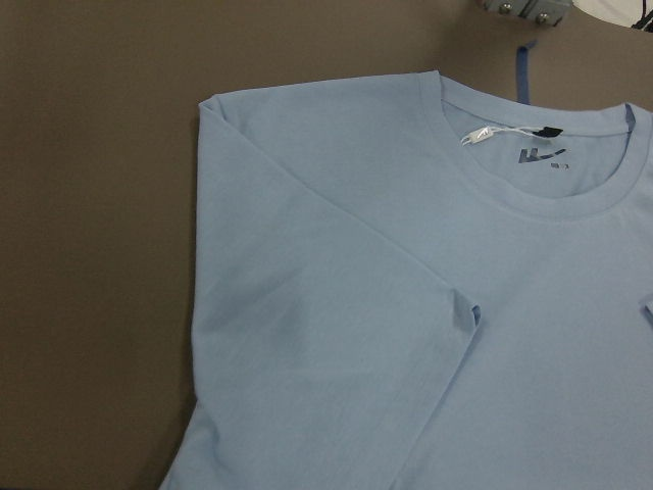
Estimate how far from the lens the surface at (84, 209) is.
approx. 0.269 m
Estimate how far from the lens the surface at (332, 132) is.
approx. 0.318 m
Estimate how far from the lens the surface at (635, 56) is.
approx. 0.405 m
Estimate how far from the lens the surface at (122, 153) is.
approx. 0.286 m
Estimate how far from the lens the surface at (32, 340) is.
approx. 0.241 m
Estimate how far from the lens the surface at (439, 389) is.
approx. 0.270 m
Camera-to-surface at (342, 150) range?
approx. 0.315 m
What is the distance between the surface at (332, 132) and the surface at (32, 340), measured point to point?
approx. 0.212 m
